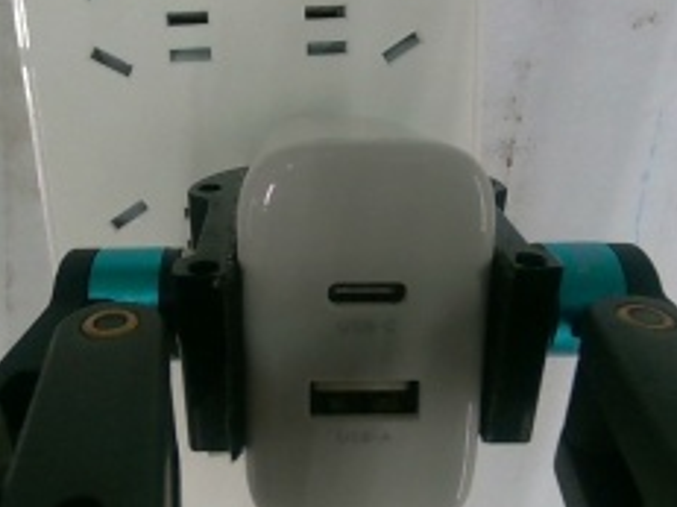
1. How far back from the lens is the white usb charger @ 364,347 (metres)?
Estimated at 0.080 metres.
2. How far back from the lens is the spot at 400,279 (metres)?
Estimated at 0.078 metres.
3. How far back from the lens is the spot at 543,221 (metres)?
Estimated at 0.169 metres.
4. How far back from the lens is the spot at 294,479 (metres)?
Estimated at 0.084 metres.
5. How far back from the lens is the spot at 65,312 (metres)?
Estimated at 0.072 metres.
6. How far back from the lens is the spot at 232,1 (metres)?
Estimated at 0.114 metres.
